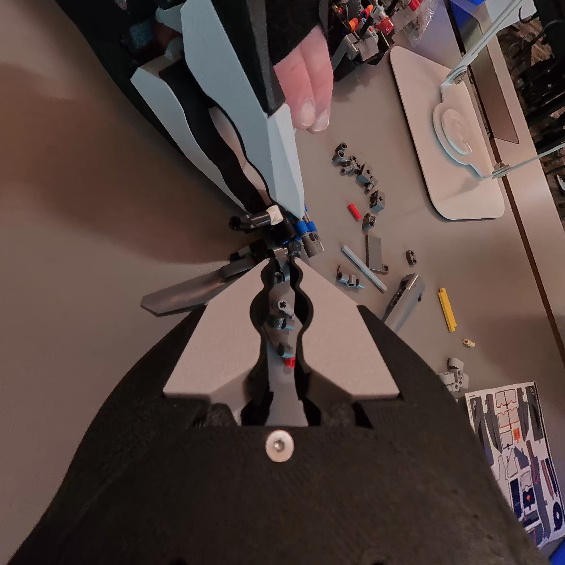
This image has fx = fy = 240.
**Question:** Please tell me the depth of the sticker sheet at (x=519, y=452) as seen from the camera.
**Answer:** 243 mm

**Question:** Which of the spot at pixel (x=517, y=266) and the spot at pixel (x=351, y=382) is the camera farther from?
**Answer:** The spot at pixel (x=517, y=266)

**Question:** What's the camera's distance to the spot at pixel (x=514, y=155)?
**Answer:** 396 mm

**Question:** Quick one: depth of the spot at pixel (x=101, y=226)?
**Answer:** 130 mm

